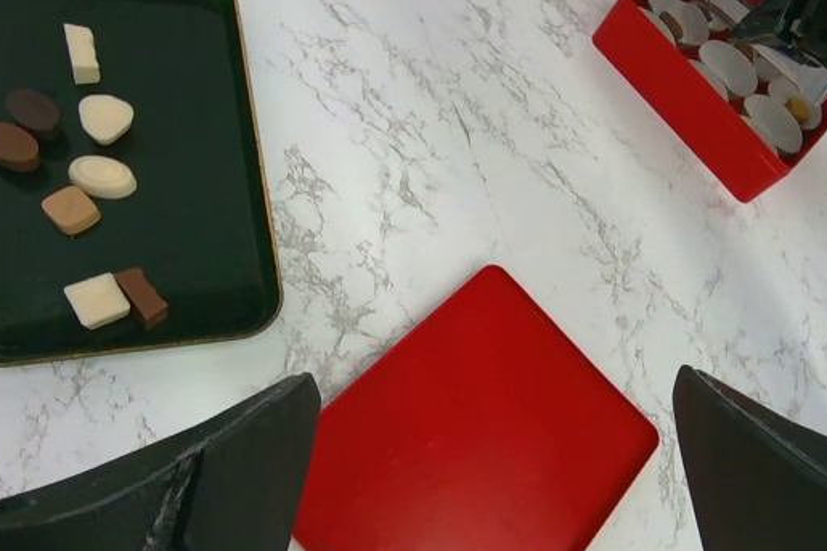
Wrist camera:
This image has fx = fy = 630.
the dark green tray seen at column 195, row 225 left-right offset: 20.9cm to the left
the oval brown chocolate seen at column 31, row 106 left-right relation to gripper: left
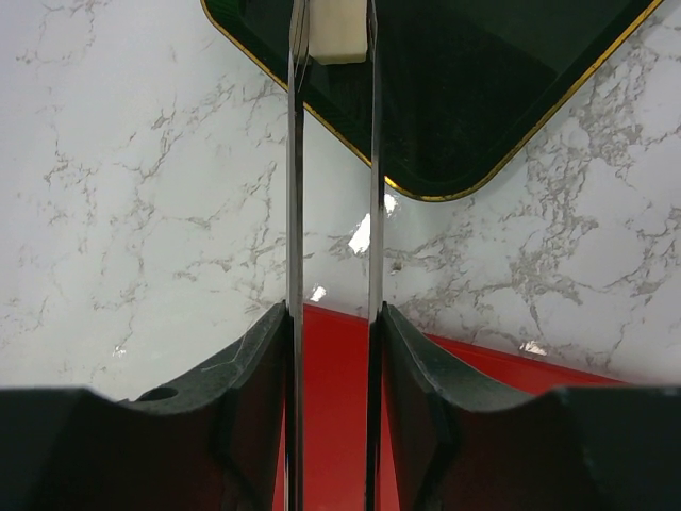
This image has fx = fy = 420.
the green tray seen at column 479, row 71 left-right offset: 6.8cm to the right
